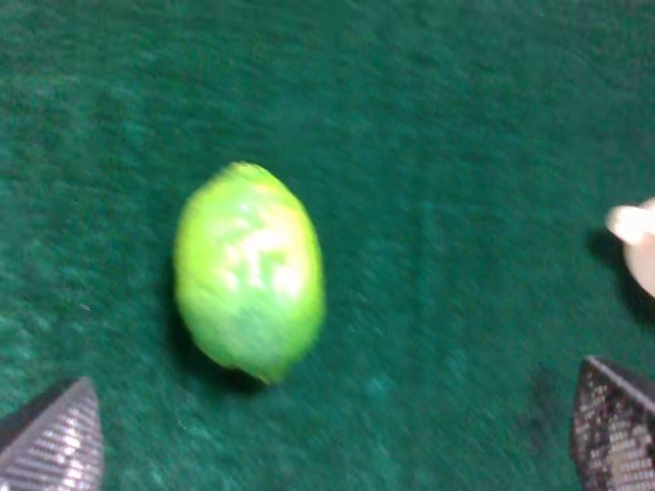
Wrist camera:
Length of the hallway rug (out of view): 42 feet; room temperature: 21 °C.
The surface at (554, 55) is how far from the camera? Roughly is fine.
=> 13 inches
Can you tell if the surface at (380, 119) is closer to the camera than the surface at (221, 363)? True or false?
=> false
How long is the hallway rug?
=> The hallway rug is 42 feet long.
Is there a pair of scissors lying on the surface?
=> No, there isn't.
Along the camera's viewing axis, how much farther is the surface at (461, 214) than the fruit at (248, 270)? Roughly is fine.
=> 3 inches
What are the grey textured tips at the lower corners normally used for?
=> They look like gripper fingertips, which are normally used for grasping and holding objects.
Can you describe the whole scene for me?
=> A shiny, bright green, rounded object that looks like a lime or similar fruit sits on a dark green, cloth-like surface. A pale, rounded object is partly visible at the right edge. Two grey, textured gripper fingertips show at the lower left and lower right corners.
